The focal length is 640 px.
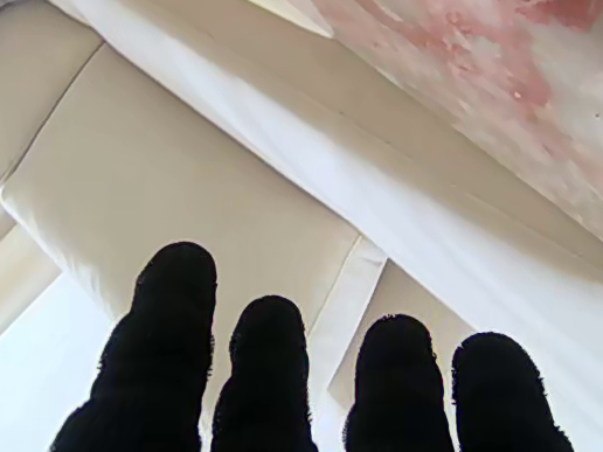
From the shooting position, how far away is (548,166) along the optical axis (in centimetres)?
46.0

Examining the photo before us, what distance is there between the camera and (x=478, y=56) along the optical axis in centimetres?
39.4

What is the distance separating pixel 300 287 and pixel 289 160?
11.9 cm

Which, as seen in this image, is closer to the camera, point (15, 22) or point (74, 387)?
point (74, 387)

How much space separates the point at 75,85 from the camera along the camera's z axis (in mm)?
673

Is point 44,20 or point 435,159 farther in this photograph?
point 44,20

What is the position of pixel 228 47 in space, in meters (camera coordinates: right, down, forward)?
(-0.075, -0.184, 0.637)

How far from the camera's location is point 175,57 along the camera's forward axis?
63.2 cm

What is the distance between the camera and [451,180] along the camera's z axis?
1.861 feet

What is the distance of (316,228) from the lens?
1.930 ft

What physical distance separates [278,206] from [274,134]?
0.071 meters

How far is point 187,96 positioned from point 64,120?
144 millimetres

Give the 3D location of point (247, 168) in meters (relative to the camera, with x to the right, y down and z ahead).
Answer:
(-0.054, -0.056, 0.614)

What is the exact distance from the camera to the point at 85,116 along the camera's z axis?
66.2 centimetres

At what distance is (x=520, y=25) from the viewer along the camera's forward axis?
32.2 centimetres

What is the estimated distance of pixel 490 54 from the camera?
1.235ft

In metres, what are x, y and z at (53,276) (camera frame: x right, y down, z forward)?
(-0.253, 0.051, 0.631)

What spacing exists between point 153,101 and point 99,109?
0.063m

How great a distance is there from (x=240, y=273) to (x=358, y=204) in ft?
0.404

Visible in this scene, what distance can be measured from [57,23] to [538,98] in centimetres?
55.0
